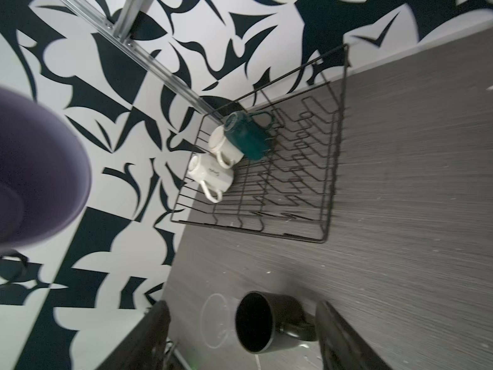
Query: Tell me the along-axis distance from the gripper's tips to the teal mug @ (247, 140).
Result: 17.0 in
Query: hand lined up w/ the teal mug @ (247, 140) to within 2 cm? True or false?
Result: False
